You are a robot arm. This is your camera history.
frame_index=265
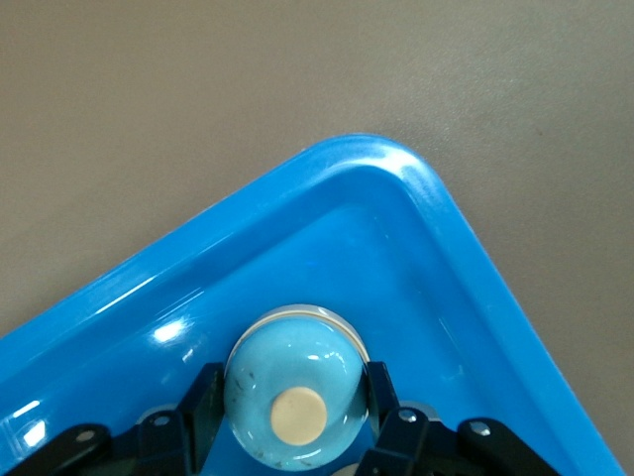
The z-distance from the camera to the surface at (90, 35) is 18.4 centimeters.
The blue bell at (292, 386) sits 13.3 centimeters from the camera.
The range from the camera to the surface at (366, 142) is 14.8 centimeters.
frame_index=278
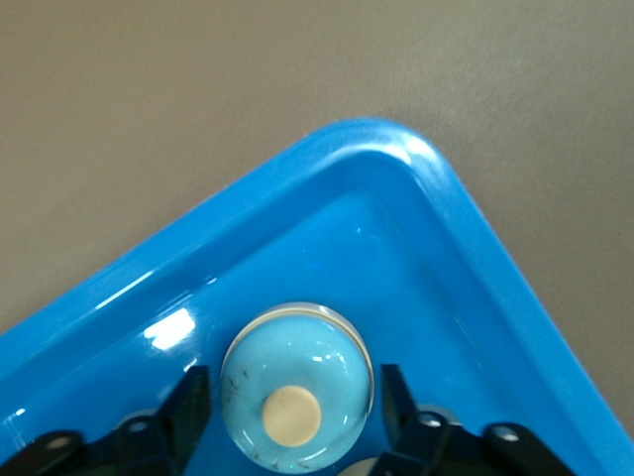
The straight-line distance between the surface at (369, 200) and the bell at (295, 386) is 8.5 centimeters.
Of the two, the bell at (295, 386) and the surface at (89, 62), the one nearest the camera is the bell at (295, 386).
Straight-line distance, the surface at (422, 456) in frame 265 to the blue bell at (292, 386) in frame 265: 5.1 centimeters.
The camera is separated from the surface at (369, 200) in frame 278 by 17.2 centimeters.
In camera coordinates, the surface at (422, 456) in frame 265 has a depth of 9.7 centimeters.
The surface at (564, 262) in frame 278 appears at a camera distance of 17.2 centimeters.
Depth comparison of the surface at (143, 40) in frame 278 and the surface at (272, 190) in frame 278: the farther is the surface at (143, 40) in frame 278.
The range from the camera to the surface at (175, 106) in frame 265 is 18.3 centimeters.
